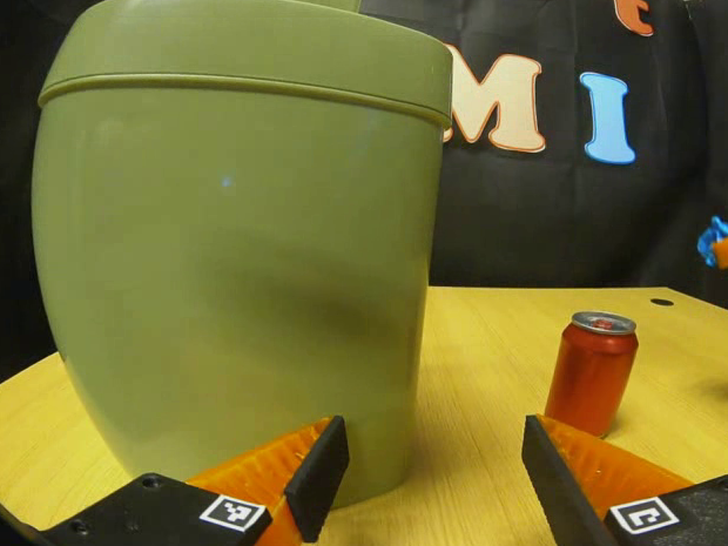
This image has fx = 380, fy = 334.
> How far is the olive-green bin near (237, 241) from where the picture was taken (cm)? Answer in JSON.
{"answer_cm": 13.5}
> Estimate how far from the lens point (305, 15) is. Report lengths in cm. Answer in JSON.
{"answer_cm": 11.4}
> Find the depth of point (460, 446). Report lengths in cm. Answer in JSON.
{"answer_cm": 24.3}
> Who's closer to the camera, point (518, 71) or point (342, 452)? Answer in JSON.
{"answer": "point (342, 452)"}
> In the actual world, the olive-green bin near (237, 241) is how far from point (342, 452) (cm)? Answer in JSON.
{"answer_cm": 10.3}
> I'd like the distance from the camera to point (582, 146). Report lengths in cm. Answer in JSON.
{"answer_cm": 71.7}
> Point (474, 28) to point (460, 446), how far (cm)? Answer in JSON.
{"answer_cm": 94.2}
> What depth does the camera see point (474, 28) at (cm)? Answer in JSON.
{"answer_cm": 68.1}
